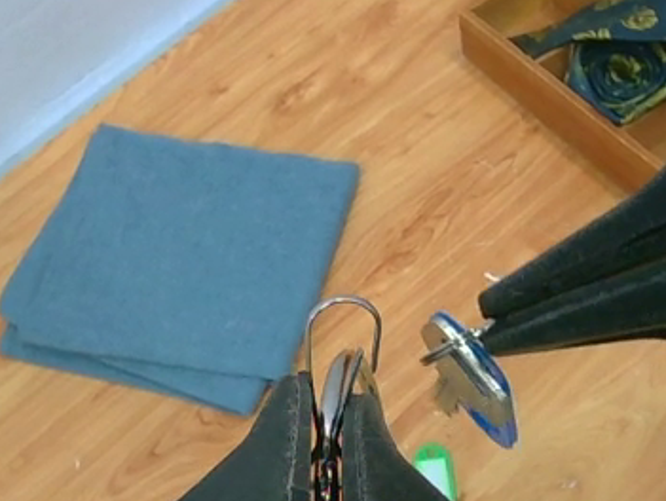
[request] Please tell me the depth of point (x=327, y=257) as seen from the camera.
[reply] I'd say 54.3 cm.
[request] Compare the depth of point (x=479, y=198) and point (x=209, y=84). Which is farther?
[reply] Point (x=209, y=84) lies farther out.
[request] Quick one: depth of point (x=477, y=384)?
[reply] It's about 13.9 cm away.
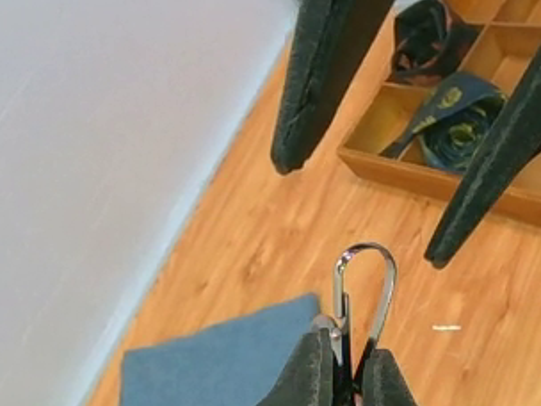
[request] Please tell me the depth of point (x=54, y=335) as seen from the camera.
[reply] I'd say 81.5 cm.
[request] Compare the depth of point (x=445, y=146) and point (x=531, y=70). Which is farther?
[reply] Point (x=445, y=146) lies farther out.
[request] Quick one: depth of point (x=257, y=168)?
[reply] It's about 85.8 cm away.
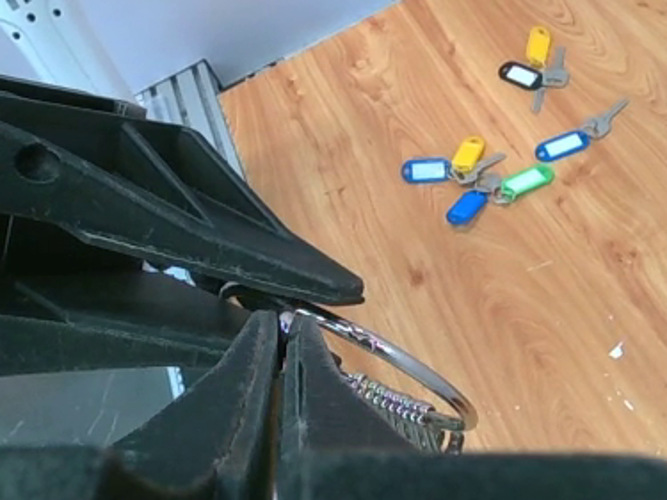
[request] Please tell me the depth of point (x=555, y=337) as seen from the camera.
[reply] I'd say 55.2 cm.
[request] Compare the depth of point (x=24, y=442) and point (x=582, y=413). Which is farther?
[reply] Point (x=24, y=442) lies farther out.
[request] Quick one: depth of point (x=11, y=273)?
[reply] It's about 17.7 cm away.
